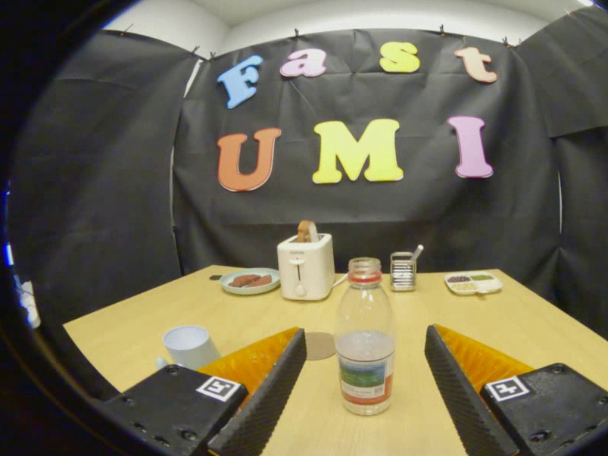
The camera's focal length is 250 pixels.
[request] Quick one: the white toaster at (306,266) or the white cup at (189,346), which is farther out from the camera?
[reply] The white toaster
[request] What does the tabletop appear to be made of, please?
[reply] Light-coloured wood
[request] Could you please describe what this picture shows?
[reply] A gripper's two jaws reach over a wooden table holding a bottle, a cup, a toaster and some dishes, with colourful letters on a black curtain behind.
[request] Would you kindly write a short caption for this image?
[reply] A robotic gripper faces a tabletop scene beneath colourful letters.
